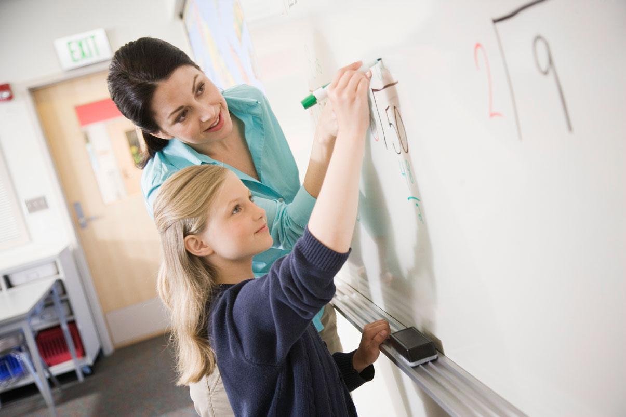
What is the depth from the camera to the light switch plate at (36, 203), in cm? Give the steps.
Edge pixels: (26, 207), (47, 201)
Real size across the line of sight ≈ 16.9 cm
Apparent size = √((47 − 26)² + (207 − 201)²) = 22 px
Focal length ≈ 480 px
Depth = focal length × real size / apparent size = 480 × 16.9 / 22 = 368.7 cm
